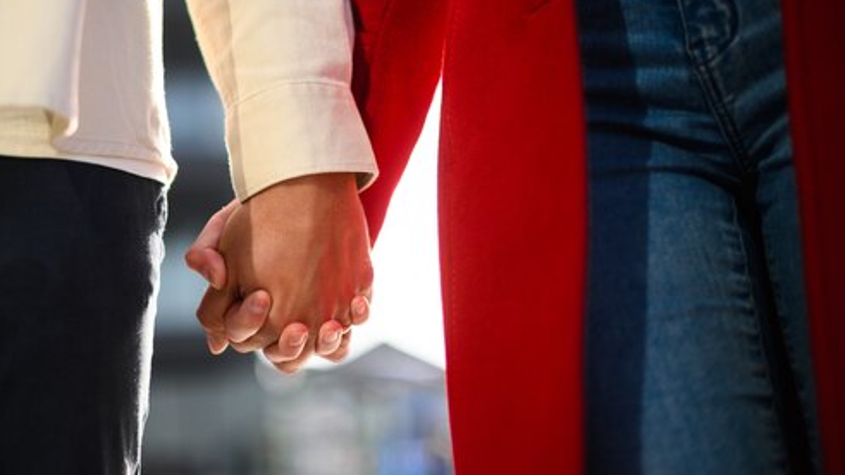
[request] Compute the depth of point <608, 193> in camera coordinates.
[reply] Point <608, 193> sits about 131 centimetres away.
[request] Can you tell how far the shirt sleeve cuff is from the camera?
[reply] The depth is 136 centimetres.
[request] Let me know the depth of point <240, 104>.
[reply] Roughly 141 centimetres from the viewpoint.
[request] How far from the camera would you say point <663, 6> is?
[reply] 131 centimetres.
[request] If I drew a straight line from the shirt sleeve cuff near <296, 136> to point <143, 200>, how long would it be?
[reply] It's about 14 centimetres.
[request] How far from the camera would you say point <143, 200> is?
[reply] Roughly 131 centimetres from the viewpoint.
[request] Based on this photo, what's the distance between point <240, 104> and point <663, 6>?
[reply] Close to 36 centimetres.
